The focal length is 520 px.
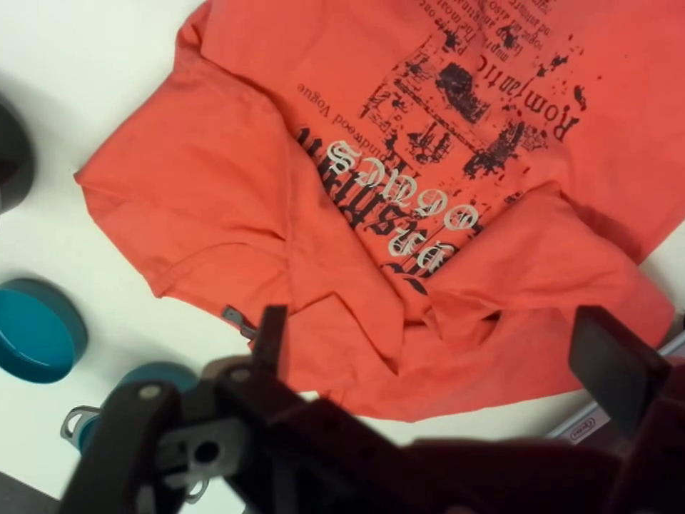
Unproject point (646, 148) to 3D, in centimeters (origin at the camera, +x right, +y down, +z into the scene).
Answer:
(21.8, -7.7, 38.3)

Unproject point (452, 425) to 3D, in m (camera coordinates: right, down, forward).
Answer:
(0.108, 0.167, 0.523)

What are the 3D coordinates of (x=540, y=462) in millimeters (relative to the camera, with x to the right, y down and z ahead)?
(34, 36, 93)

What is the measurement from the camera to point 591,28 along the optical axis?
348 millimetres

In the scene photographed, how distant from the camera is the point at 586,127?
38.2 cm

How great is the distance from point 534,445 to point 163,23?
0.395 metres

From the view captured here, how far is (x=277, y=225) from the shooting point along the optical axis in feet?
1.445

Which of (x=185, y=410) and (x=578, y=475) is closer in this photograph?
(x=578, y=475)

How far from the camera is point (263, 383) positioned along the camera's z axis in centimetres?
11.3

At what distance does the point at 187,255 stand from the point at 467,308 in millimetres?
251

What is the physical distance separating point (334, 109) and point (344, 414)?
0.332 metres

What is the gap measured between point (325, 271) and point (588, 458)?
362mm

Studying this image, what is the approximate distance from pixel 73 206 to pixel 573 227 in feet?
1.376

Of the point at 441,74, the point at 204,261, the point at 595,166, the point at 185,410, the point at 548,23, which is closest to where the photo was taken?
the point at 185,410

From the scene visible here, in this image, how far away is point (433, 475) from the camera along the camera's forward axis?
0.078 meters

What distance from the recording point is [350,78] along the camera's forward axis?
1.254 feet

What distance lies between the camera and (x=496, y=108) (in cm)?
36.4

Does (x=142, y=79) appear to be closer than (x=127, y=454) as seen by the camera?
No

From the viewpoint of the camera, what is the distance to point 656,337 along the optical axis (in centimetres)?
42.4

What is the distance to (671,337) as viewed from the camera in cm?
44.5

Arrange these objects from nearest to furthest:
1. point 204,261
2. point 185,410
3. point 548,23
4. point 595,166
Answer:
point 185,410 → point 548,23 → point 595,166 → point 204,261

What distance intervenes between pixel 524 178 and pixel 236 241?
240 mm

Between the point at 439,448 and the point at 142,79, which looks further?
the point at 142,79
